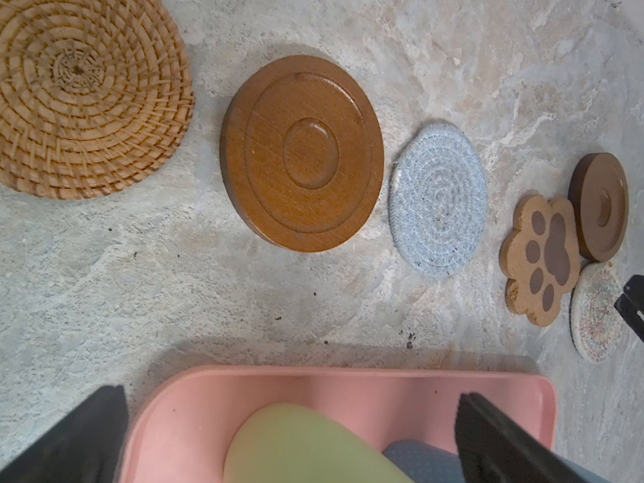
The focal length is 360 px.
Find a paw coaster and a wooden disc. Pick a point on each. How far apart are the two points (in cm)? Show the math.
Paw coaster: at (539, 259), depth ~ 34.3 cm
Wooden disc: at (300, 133), depth ~ 21.9 cm
Gap across the image ~ 24.9 cm
Depth gap = 34.3 - 21.9 = 12.4 cm
Total distance = sqrt(gap across the image**2 + depth gap**2) = sqrt(24.9**2 + 12.4**2) = 27.8 cm
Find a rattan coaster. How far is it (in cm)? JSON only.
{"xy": [51, 58], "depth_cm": 15.8}
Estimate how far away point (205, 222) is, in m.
0.20
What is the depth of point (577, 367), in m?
0.39
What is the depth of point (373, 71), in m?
0.25
